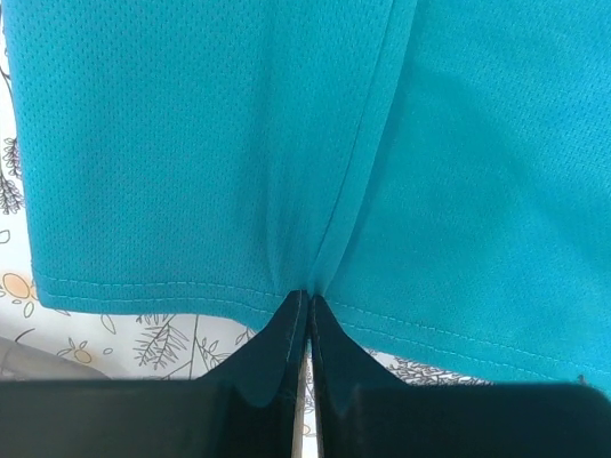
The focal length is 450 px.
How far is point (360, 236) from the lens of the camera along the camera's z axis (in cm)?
14.3

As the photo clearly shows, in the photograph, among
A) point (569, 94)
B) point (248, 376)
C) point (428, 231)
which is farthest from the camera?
point (428, 231)

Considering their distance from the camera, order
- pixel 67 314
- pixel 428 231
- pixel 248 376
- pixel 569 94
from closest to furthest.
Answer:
1. pixel 248 376
2. pixel 569 94
3. pixel 428 231
4. pixel 67 314

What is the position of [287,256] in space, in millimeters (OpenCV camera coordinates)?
(-6, 9, 147)

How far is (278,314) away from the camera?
0.388 ft

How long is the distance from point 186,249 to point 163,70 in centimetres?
5.6

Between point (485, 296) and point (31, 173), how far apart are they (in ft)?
0.487

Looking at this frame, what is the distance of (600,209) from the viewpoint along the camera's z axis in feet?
0.421

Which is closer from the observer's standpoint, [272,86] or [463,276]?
[272,86]

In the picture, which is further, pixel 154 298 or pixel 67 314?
pixel 67 314

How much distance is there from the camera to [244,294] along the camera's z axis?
0.158 meters

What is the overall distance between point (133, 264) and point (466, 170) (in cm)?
10.9

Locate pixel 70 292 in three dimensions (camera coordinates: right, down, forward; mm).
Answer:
(-80, 22, 152)

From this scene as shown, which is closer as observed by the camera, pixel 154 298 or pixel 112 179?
pixel 112 179

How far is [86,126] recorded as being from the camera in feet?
0.414

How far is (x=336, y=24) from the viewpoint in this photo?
0.111 meters

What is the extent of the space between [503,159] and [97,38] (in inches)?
4.43

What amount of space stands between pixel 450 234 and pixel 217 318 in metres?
0.093

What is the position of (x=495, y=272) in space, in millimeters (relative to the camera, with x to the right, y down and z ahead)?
(62, 14, 144)

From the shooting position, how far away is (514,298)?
148 millimetres

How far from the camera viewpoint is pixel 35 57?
0.388 feet

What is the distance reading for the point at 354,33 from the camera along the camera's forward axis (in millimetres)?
112
